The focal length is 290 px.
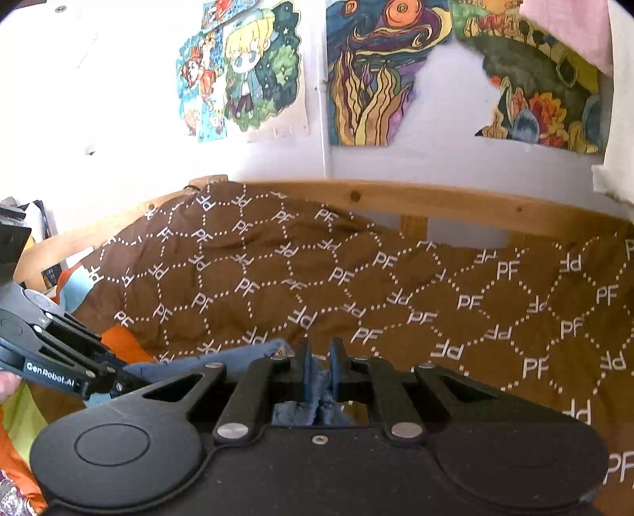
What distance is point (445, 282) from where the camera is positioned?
0.394m

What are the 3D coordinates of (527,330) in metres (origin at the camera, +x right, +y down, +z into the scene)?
(0.236, 0.065, 0.273)

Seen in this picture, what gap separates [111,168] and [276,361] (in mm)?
1668

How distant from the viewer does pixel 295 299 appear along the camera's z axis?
0.407 m

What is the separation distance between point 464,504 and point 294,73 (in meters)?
0.692

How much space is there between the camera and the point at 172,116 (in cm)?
80.7

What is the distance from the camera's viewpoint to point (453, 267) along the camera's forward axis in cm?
40.9

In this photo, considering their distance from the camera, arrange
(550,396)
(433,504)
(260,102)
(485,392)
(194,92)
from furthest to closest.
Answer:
(194,92)
(260,102)
(550,396)
(485,392)
(433,504)

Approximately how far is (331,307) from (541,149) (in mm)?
433

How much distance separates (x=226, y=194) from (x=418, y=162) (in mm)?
367

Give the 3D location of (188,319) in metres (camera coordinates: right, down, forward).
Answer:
(-0.193, 0.068, 0.401)

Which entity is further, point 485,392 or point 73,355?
point 73,355

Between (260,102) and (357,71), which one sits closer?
(357,71)

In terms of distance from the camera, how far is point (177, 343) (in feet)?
1.272

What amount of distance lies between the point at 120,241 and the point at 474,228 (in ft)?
1.978

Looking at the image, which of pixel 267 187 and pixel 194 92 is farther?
pixel 194 92

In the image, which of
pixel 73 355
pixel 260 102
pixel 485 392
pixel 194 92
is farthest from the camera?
pixel 194 92

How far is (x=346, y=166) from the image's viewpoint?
57.1cm

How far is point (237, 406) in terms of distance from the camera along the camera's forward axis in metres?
0.065

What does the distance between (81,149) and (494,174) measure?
2.337 meters

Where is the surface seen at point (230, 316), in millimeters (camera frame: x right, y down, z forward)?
(-125, 61, 400)

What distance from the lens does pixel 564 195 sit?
0.358 m

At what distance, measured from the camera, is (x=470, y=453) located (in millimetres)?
44
